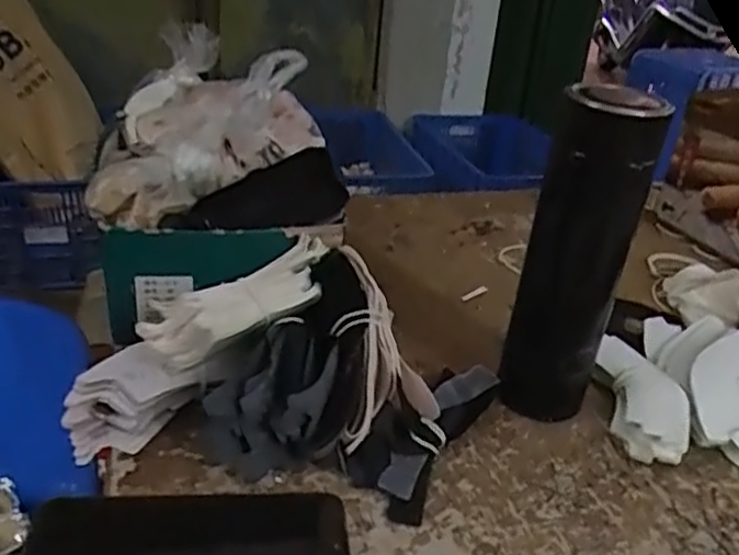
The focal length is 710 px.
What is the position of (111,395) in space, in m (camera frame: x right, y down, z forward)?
(-0.159, 0.073, 0.437)

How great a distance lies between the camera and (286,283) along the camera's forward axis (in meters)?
0.48

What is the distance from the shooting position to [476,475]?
452mm

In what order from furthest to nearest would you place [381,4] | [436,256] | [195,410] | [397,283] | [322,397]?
[381,4]
[436,256]
[397,283]
[195,410]
[322,397]

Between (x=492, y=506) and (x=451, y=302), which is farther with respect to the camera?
(x=451, y=302)

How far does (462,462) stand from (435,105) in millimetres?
2504

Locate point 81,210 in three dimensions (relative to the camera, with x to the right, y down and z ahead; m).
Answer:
(-0.708, -0.166, 1.740)

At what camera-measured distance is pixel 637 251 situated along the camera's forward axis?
75.5 centimetres

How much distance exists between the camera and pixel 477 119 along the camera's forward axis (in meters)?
2.85

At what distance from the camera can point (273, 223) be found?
1.748ft

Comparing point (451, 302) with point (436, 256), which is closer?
point (451, 302)

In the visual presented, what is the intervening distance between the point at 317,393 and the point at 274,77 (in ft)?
1.09

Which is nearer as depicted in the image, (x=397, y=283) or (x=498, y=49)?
(x=397, y=283)

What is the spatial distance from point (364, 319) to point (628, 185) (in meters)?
0.18

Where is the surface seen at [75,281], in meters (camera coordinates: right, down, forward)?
(-0.761, 0.010, 1.828)

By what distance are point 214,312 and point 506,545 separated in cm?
22.6

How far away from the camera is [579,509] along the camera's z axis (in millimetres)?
435

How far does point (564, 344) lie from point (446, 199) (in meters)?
0.42

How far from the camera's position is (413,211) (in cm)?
84.4

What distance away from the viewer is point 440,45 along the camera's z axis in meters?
2.77

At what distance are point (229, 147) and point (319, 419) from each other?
0.23 m

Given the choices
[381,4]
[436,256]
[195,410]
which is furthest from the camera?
[381,4]

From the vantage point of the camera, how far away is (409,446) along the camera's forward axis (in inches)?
17.52
